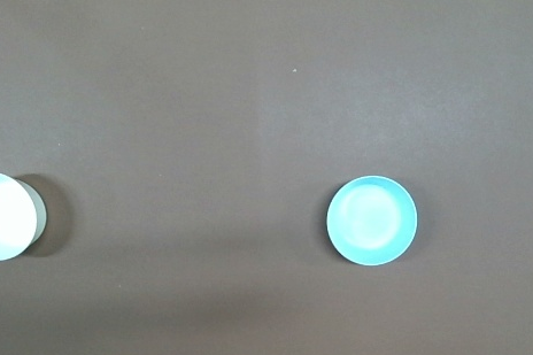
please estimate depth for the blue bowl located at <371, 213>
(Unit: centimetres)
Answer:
Approximately 62.9 centimetres.
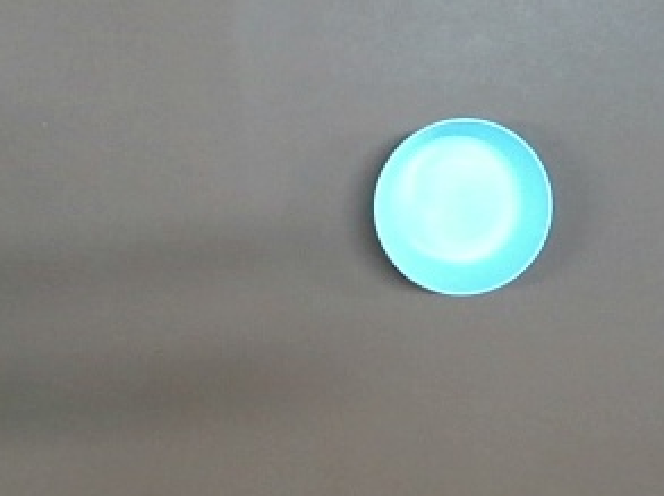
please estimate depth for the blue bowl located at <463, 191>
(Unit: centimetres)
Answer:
Approximately 62.8 centimetres.
